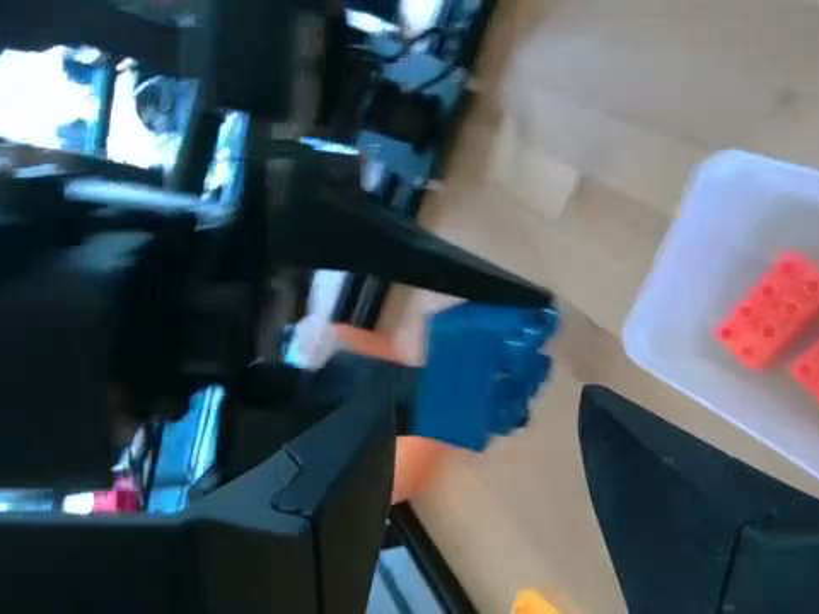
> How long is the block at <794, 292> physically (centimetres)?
About 6.3 centimetres, I think.
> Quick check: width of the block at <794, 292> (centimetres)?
It measures about 3.3 centimetres.
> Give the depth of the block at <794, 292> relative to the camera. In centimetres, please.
Roughly 30.1 centimetres.
